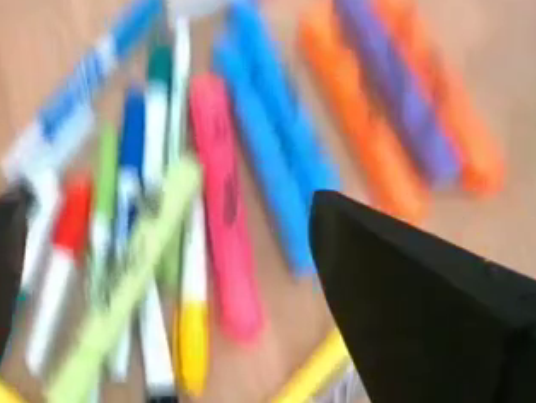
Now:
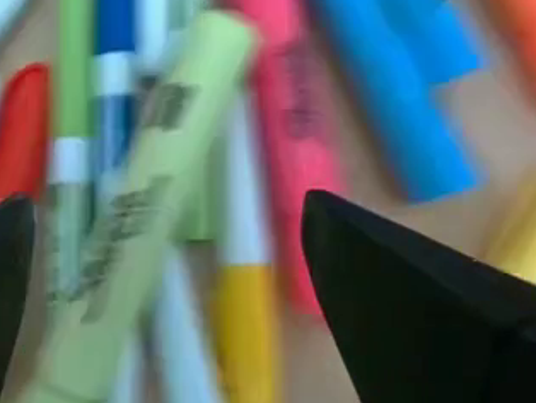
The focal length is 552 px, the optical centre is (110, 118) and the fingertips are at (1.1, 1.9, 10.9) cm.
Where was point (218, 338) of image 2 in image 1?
[177, 336]
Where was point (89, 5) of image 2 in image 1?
[116, 144]
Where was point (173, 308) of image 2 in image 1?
[151, 317]
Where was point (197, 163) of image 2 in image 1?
[169, 238]
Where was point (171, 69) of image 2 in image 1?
[159, 184]
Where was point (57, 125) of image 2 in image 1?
[94, 213]
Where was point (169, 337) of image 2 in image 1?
[148, 332]
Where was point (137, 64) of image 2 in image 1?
[142, 180]
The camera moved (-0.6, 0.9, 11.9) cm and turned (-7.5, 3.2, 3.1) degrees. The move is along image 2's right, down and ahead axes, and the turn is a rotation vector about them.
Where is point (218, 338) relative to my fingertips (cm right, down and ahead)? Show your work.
In image 1: (177, 336)
Lens distortion: small
Corrected for the turn = (177, 336) rotated by (7.5, -3.2, -3.1) degrees = (153, 252)
Disparity in y = 252 - 338 = -86 px
Pixels from centre = 252 - 118 = 134 px
Depth = (focal length * move down - pixels from centre * move ahead) / disparity = (552 * 0.9 - 134 * 11.9) / (-86) = (496.8 - 1594.6) / (-86) = -1097.8 / (-86) = 12.8 cm
Right of the camera = (x - centre x) * depth / focal length = (218 - 110) * 12.8 / 552 = 2.5 cm
Down from the camera = (y - centre y) * depth / focal length = (338 - 118) * 12.8 / 552 = 5.1 cm
Offset = (right, down, depth) - fingertips = (2.5, 5.1, 12.8) - (1.1, 1.9, 10.9) = (1.4, 3.2, 1.9) cm
Would the fingertips close on that exact spot? no
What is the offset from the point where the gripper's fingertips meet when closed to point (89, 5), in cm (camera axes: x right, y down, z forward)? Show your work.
In image 1: (116, 144)
Lens distortion: small
Corrected for the turn = (116, 144) rotated by (7.5, -3.2, -3.1) degrees = (85, 72)
Disparity in y = 72 - 5 = 67 px
Pixels from centre = 72 - 118 = -46 px
Depth = (focal length * move down - pixels from centre * move ahead) / disparity = (552 * 0.9 - (-46) * 11.9) / 67 = (496.8 - (-547.4)) / 67 = 1044.2 / 67 = 15.6 cm
Right of the camera = (x - centre x) * depth / focal length = (89 - 110) * 15.6 / 552 = -0.6 cm
Down from the camera = (y - centre y) * depth / focal length = (5 - 118) * 15.6 / 552 = -3.2 cm
Offset = (right, down, depth) - fingertips = (-0.6, -3.2, 15.6) - (1.1, 1.9, 10.9) = (-1.7, -5.1, 4.7) cm
Would the fingertips close on that exact spot? no
